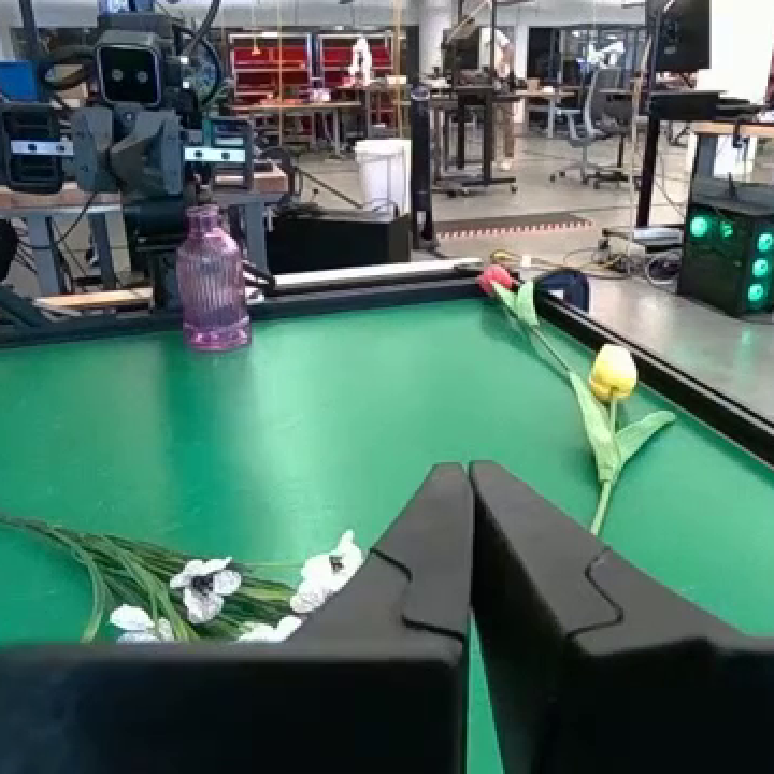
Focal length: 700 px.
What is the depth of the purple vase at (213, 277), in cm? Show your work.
Physical size ≈ 5.5 cm
Endpoints: (179, 281), (241, 274)
Apparent size = √((241 - 179)² + (281 - 274)²) = 62 px
Distance from the camera = focal length × physical size / apparent size = 700 × 5.5 / 62 = 62.1 cm
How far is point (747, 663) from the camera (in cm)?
3.6
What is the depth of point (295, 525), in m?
0.39
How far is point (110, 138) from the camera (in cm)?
52.4
